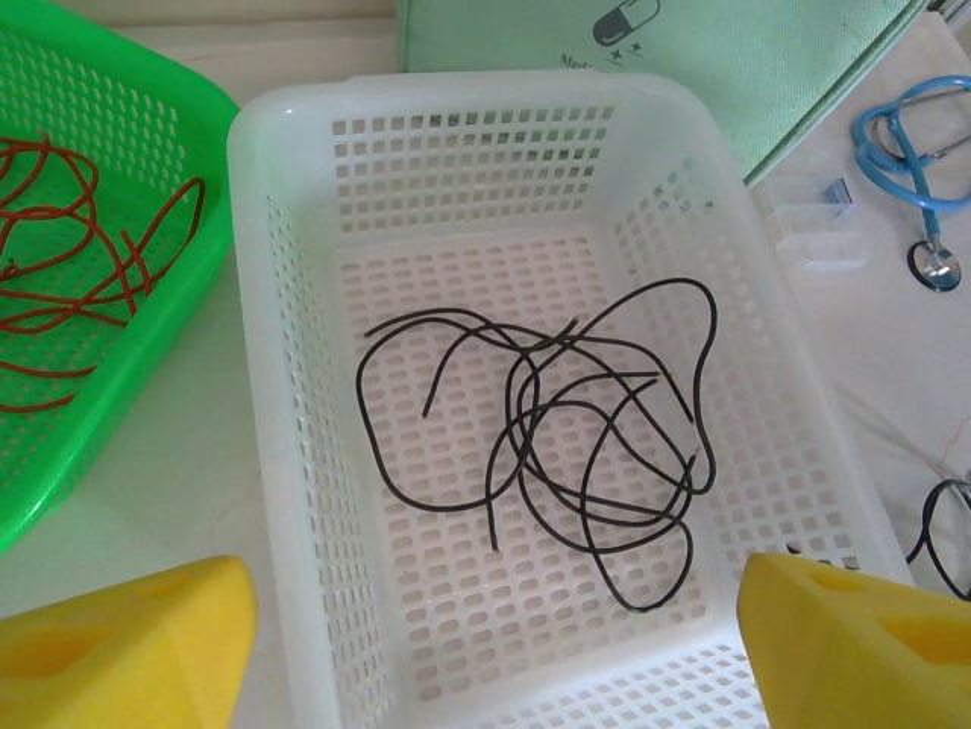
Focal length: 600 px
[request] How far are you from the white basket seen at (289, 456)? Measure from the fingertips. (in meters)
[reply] Estimated at 0.160 meters.
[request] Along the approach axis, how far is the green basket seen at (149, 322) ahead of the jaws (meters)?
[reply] About 0.161 meters along the axis.
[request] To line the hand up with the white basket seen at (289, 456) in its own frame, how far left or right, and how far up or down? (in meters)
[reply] Move 0.080 meters left and 0.062 meters down.
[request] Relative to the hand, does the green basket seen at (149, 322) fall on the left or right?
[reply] Left!
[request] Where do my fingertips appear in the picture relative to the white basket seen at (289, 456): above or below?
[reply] In the picture, the fingertips are below the white basket seen at (289, 456).
